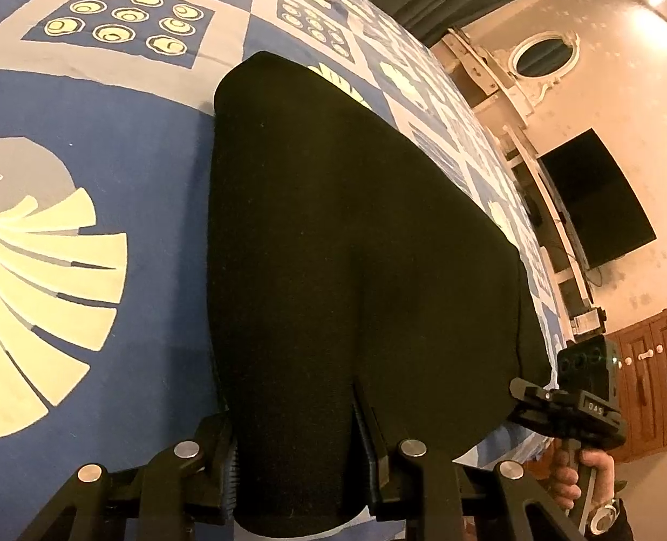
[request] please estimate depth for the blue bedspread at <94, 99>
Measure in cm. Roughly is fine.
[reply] 13
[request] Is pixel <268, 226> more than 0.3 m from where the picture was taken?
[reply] No
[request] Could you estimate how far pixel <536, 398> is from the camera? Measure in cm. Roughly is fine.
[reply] 24
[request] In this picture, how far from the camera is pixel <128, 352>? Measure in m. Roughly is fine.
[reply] 0.10
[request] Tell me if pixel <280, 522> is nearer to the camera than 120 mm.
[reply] Yes
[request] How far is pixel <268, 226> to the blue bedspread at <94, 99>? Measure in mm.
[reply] 137
